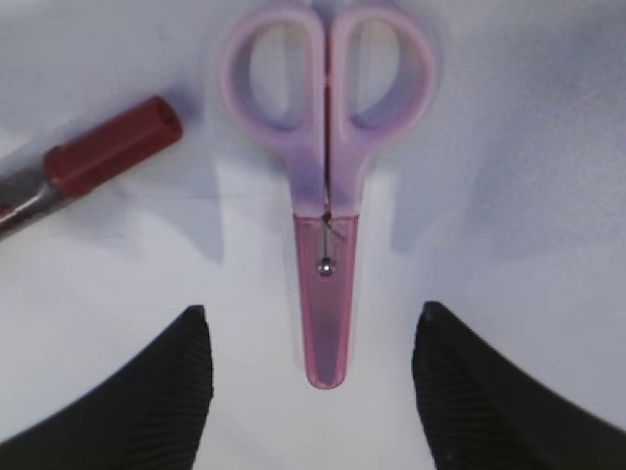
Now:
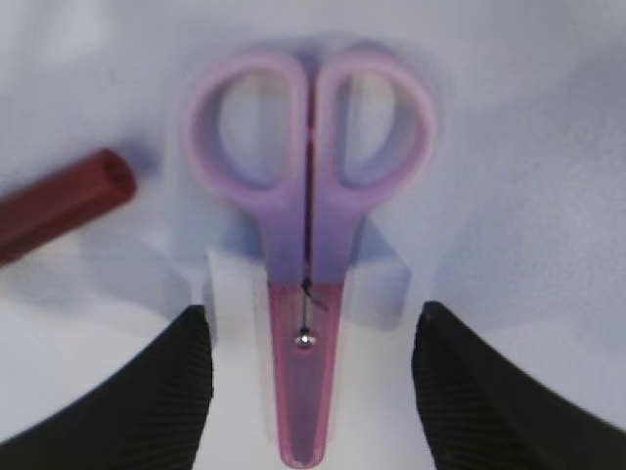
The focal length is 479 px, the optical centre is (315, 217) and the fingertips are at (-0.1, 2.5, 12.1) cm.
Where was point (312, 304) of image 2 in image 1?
[332, 235]
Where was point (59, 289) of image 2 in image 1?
[117, 221]
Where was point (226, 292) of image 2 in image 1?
[259, 225]
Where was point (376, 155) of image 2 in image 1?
[384, 98]
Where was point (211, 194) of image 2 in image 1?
[244, 136]
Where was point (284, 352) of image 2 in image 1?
[308, 280]
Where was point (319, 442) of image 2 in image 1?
[340, 364]
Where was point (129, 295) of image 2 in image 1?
[177, 229]
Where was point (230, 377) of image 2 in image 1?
[262, 303]
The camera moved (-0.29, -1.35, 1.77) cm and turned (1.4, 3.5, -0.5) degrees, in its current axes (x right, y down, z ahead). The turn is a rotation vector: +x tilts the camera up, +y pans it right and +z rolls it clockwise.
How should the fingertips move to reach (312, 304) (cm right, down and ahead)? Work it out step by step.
Same point in image 1: (332, 235)
Lens distortion: small
Without the rotation = (332, 235) rotated by (-1.4, -3.5, 0.5) degrees = (303, 247)
Shift in y = 247 - 304 = -57 px
Pixels from centre = 247 - 217 = 30 px
Depth = (focal length * move down - pixels from centre * move ahead) / shift = (479 * (-1.35) - 30 * 1.77) / (-57) = (-646.65 - 53.1) / (-57) = -699.75 / (-57) = 12.3 cm
Right of the camera = (x - centre x) * depth / focal length = (312 - 315) * 12.3 / 479 = -0.1 cm
Down from the camera = (y - centre y) * depth / focal length = (304 - 217) * 12.3 / 479 = 2.2 cm
Offset = (right, down, depth) - fingertips = (-0.1, 2.2, 12.3) - (-0.1, 2.5, 12.1) = (0.0, -0.3, 0.2) cm
Would the fingertips close on that exact spot? yes
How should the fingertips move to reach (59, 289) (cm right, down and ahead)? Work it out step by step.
Same point in image 1: (117, 221)
Lens distortion: small
Without the rotation = (117, 221) rotated by (-1.4, -3.5, 0.5) degrees = (82, 231)
Shift in y = 231 - 289 = -58 px
Pixels from centre = 231 - 217 = 14 px
Depth = (focal length * move down - pixels from centre * move ahead) / shift = (479 * (-1.35) - 14 * 1.77) / (-58) = (-646.65 - 24.78) / (-58) = -671.43 / (-58) = 11.6 cm
Right of the camera = (x - centre x) * depth / focal length = (59 - 315) * 11.6 / 479 = -6.2 cm
Down from the camera = (y - centre y) * depth / focal length = (289 - 217) * 11.6 / 479 = 1.7 cm
Offset = (right, down, depth) - fingertips = (-6.2, 1.7, 11.6) - (-0.1, 2.5, 12.1) = (-6.1, -0.8, -0.5) cm
Would the fingertips close on that exact spot? no
